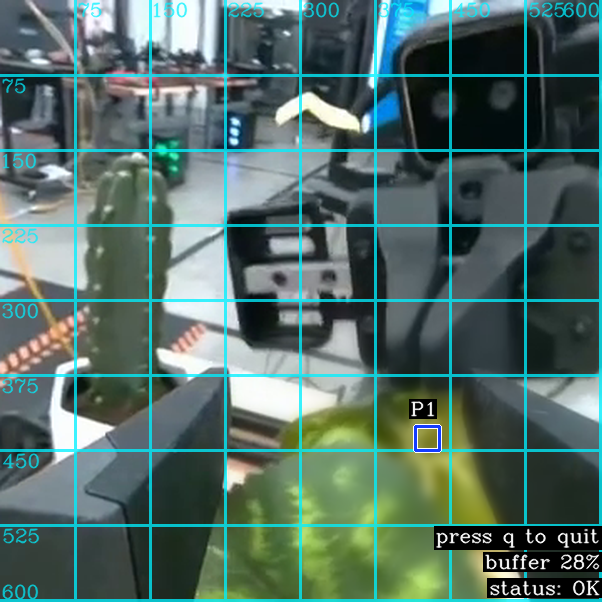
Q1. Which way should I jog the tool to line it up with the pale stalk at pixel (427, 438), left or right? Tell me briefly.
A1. Right.

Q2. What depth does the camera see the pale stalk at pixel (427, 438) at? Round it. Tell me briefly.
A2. Estimated at 11 cm.

